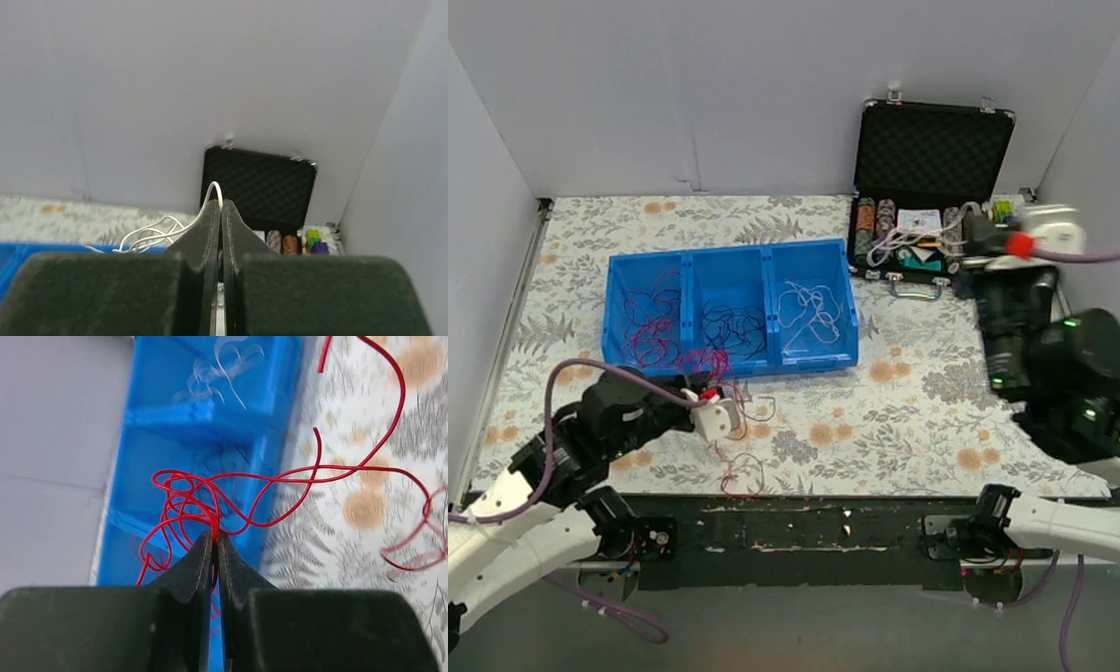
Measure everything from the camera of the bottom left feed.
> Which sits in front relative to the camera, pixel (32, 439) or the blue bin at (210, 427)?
That's the blue bin at (210, 427).
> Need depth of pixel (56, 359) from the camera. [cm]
Roughly 56.7 cm.
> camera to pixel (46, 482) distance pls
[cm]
Estimated at 61.0 cm.
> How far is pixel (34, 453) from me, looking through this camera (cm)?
Approximately 58.2 cm.
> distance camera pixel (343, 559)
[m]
It's about 0.294 m away.
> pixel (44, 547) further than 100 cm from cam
nope
